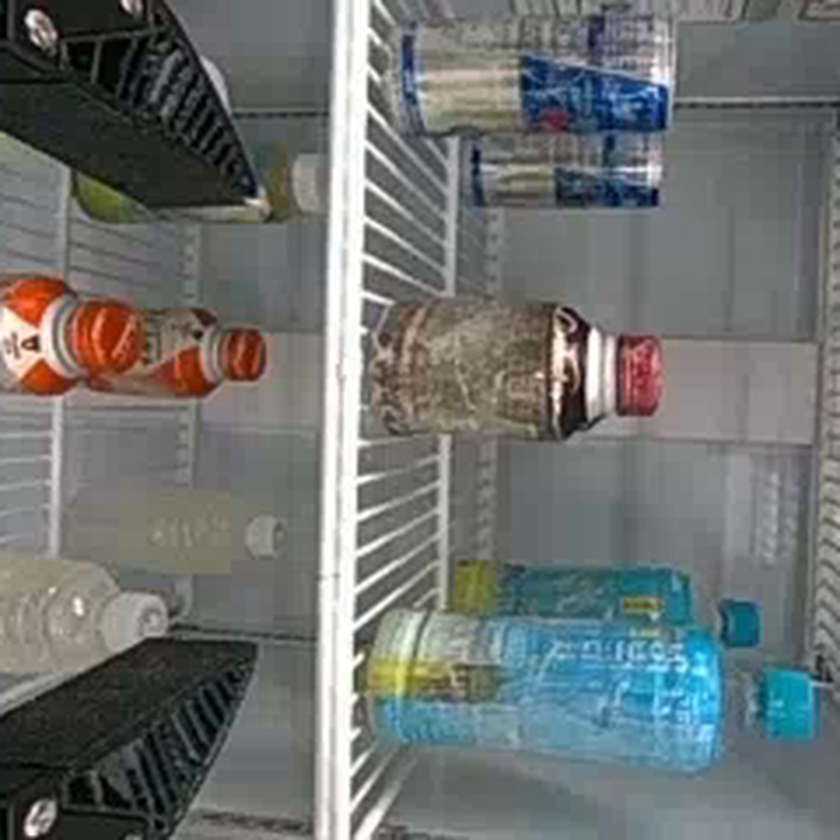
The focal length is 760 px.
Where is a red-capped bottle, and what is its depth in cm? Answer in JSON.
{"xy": [197, 355], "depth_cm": 52.5}
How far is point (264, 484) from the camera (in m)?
0.678
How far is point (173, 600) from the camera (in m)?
0.671
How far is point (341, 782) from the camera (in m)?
0.332
